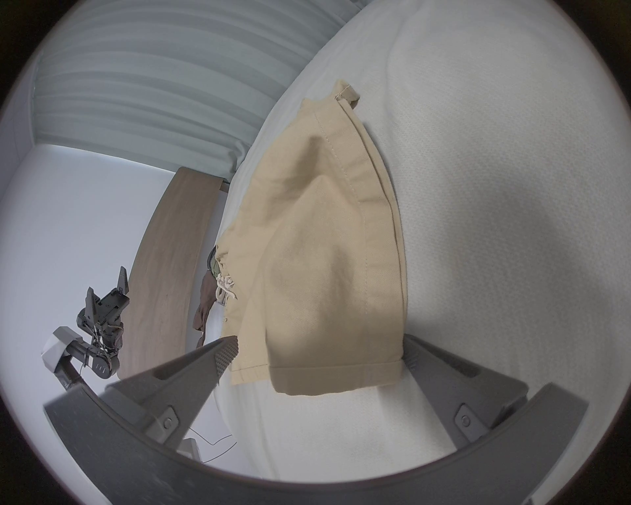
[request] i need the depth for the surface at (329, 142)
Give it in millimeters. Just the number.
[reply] 107
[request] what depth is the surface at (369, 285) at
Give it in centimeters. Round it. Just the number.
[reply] 10
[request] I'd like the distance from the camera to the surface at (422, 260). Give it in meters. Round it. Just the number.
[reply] 0.07
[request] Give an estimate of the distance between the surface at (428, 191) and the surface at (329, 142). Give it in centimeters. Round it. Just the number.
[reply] 7
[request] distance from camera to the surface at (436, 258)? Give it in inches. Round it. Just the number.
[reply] 3
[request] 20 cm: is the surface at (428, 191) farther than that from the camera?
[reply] no
